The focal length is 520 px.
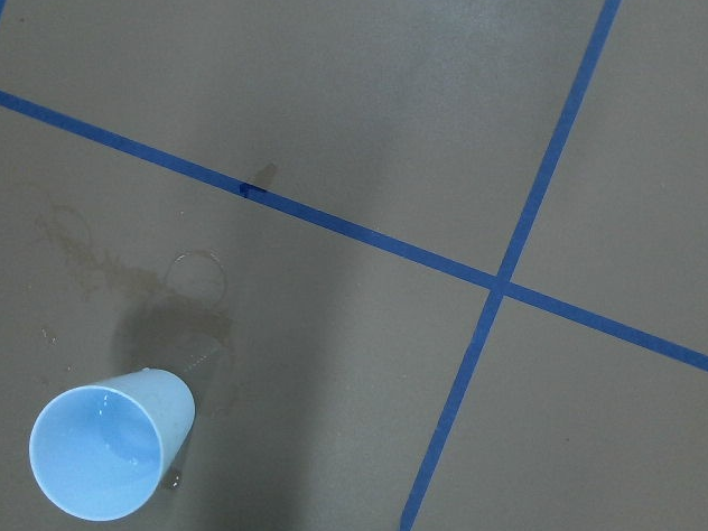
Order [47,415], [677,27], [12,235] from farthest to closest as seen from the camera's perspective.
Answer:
[12,235] > [677,27] > [47,415]

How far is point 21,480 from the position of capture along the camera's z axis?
14.88 inches

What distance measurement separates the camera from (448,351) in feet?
1.185

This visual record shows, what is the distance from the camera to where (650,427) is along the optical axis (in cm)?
35.9

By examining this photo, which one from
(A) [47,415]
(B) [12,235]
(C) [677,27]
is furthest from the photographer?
(B) [12,235]

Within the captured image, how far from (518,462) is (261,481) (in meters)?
0.182

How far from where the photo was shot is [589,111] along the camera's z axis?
349 mm

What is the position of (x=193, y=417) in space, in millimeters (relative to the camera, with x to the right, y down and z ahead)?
(-113, 107, 363)

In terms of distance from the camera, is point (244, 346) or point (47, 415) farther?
point (244, 346)

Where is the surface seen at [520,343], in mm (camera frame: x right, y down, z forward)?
(115, 54, 359)

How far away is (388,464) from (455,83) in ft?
0.883

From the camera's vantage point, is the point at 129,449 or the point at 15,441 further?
the point at 15,441

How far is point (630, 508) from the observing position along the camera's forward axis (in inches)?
14.26

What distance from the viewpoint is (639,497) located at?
36.2cm

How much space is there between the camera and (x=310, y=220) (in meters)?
0.360

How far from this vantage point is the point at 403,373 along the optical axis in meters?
0.363

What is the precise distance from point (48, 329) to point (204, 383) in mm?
119

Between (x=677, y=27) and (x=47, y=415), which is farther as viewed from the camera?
(x=677, y=27)

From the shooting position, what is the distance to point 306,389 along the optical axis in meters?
0.366

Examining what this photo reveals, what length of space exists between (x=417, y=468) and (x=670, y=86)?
0.314 metres

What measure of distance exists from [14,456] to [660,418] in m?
0.463

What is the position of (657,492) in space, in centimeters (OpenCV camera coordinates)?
(21.2, 15.9, 36.1)

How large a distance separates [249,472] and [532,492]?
201 mm
